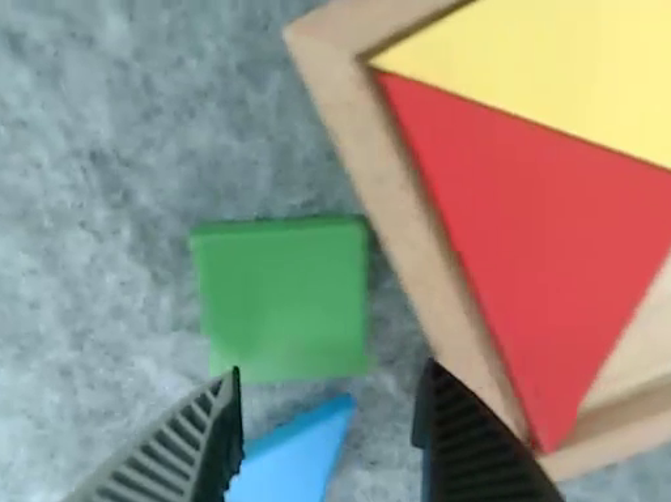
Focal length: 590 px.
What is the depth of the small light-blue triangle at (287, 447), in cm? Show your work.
Actual span ≈ 1.9 cm
Edge pixels: (260, 438), (336, 464)
Apparent span = sqrt((336 - 260)^2 + (464 - 438)^2) = 80 px
Depth = focal length * actual span / apparent span = 590 * 1.9 / 80 = 14.0 cm
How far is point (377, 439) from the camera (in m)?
0.142
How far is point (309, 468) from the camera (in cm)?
13.7
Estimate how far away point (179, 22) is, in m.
0.103
